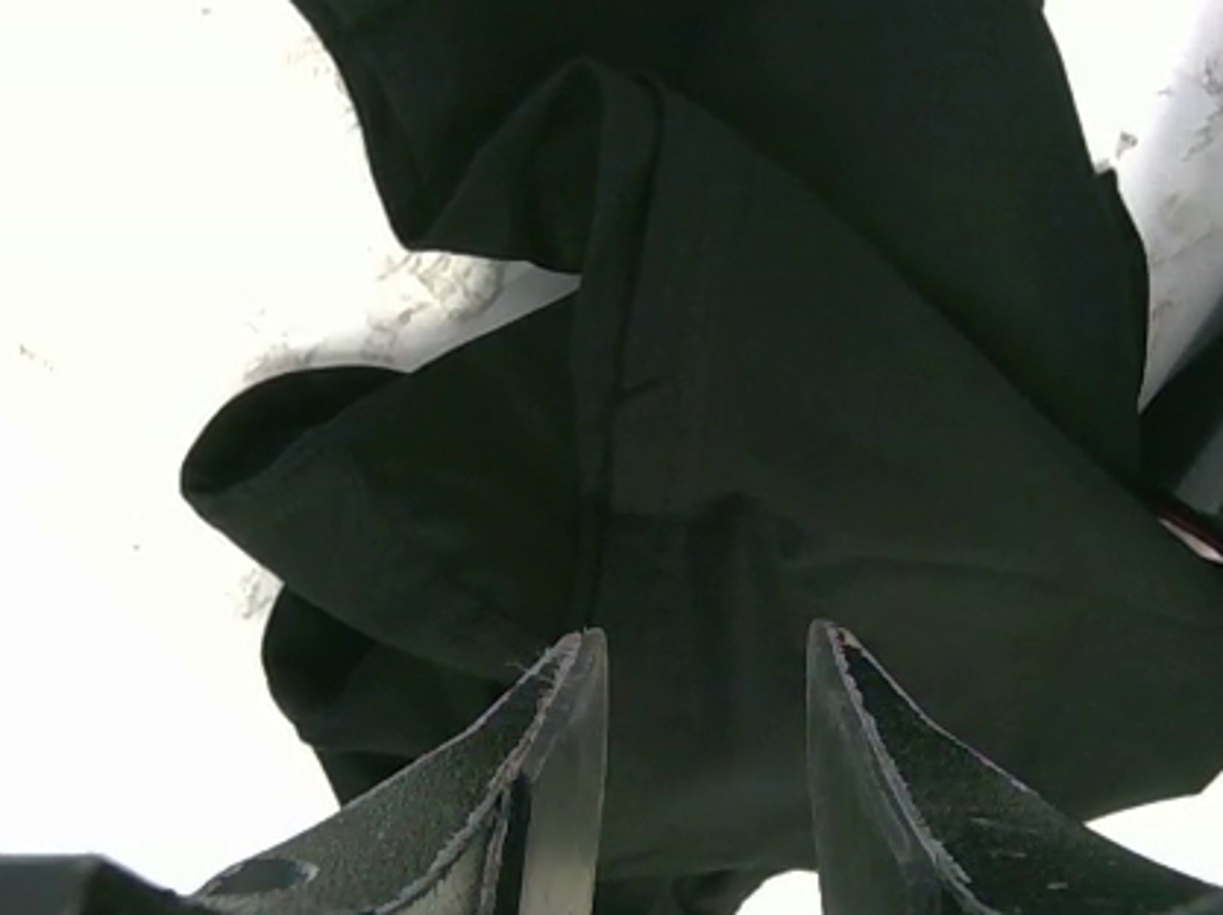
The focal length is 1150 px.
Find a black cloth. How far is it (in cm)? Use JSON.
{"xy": [720, 65], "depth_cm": 25.0}
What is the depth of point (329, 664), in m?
0.283
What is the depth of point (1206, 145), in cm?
35.8
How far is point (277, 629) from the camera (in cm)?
28.7
